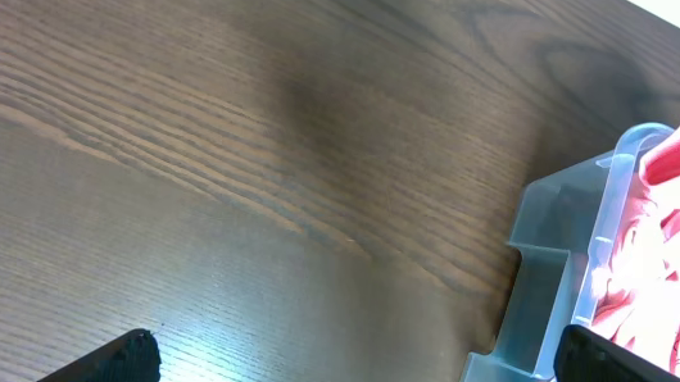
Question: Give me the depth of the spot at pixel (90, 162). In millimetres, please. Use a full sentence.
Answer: The spot at pixel (90, 162) is at a depth of 331 millimetres.

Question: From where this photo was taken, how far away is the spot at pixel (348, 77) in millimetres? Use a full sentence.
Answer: The scene depth at the spot at pixel (348, 77) is 376 millimetres.

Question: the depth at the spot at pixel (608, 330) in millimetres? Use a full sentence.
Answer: In camera coordinates, the spot at pixel (608, 330) has a depth of 252 millimetres.

